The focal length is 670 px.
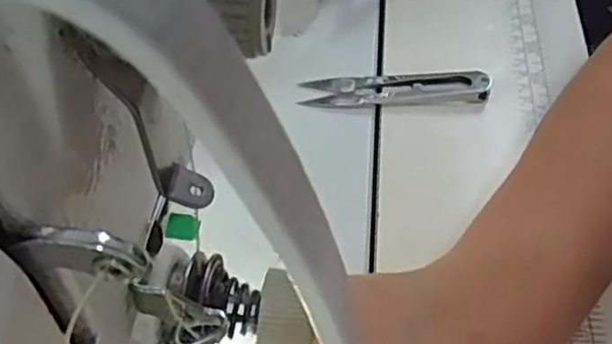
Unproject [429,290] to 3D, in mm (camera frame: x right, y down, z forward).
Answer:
(42, 40, 226)

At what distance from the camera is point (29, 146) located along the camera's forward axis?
9.1 cm

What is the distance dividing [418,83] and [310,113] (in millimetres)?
61

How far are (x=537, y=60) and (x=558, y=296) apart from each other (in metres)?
0.186

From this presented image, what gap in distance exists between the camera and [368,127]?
1.141 feet

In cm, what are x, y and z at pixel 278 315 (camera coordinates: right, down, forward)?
(-0.5, 3.2, 15.4)

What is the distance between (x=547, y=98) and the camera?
35.7cm

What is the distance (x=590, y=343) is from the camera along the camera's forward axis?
27.3 centimetres

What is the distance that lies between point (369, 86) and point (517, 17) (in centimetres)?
11.4

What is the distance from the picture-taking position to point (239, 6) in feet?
0.274

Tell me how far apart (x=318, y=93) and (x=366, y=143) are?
4.3 cm

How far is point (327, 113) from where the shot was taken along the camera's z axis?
0.358 metres

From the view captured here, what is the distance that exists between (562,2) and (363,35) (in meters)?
0.132

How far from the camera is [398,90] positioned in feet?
1.172

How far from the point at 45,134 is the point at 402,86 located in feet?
0.924

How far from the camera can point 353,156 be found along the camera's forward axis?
1.129ft

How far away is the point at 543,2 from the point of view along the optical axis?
411 mm

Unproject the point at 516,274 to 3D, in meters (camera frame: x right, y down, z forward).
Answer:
(0.074, 0.036, 0.230)
